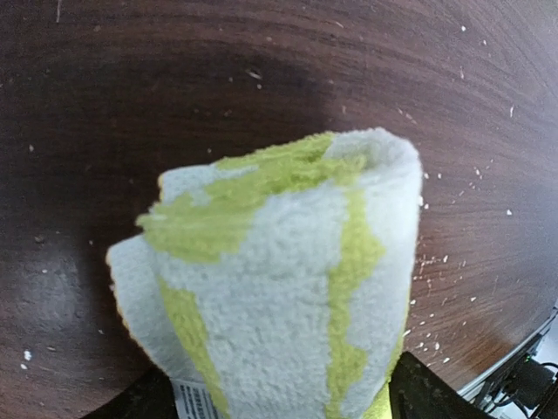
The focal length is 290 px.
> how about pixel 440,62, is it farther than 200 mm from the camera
no
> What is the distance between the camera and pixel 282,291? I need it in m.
That's 0.046 m.
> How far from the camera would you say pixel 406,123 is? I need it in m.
Somewhere near 0.105 m.
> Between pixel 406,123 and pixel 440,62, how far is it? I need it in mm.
Close to 37 mm.
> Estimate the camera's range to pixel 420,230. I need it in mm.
Pixel 420,230 sits about 124 mm away.
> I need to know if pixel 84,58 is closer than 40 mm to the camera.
no
